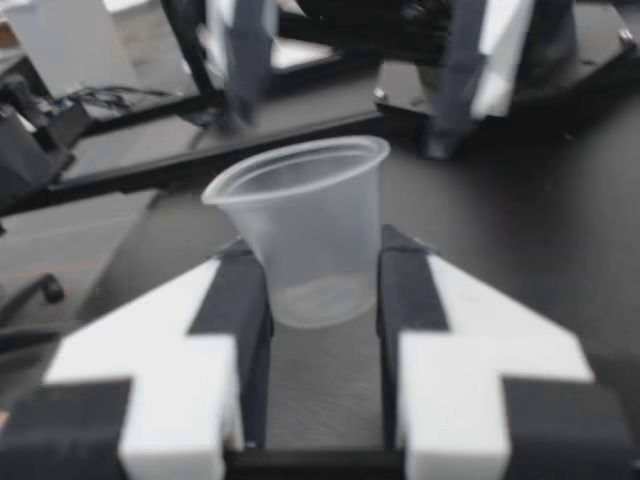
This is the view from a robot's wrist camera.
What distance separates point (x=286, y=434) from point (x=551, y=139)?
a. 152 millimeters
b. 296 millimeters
b
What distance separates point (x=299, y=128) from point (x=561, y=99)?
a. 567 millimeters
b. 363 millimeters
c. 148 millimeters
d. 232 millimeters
d
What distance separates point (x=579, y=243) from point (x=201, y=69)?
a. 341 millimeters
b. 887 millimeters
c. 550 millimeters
c
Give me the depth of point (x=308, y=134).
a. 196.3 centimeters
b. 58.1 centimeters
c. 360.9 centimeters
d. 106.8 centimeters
b
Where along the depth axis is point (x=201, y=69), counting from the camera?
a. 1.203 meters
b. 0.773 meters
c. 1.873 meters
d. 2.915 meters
b
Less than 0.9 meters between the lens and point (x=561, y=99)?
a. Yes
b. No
a
